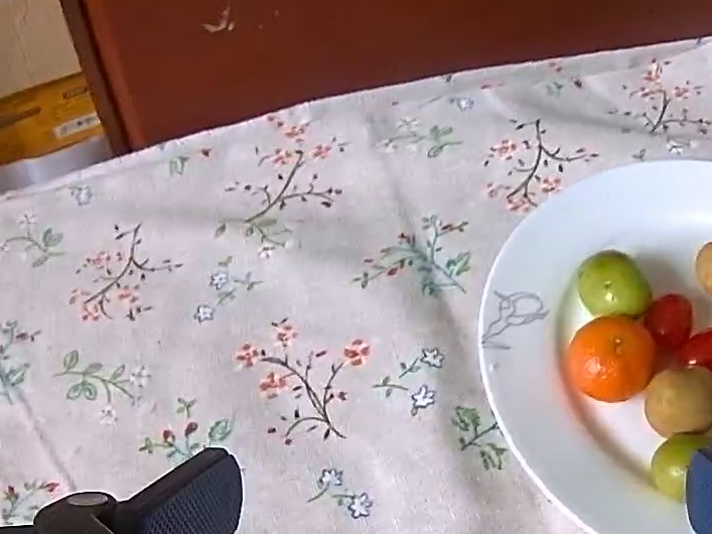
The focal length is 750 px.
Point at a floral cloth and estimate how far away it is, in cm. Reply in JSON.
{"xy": [271, 290], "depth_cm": 31.5}
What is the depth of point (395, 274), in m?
0.32
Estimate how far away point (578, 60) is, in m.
0.40
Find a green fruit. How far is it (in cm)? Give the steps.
Position in the image: (612, 285)
Opposite edges: (582, 302), (641, 272)
Size in pixels = √((641 - 582)² + (302 - 272)²) = 66 px
Real size ≈ 2.5 cm
Distance = focal length · real size / size in pixels = 750 · 2.5 / 66 = 28.4 cm
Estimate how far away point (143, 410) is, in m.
0.28
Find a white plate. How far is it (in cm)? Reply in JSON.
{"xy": [584, 449], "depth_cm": 25.7}
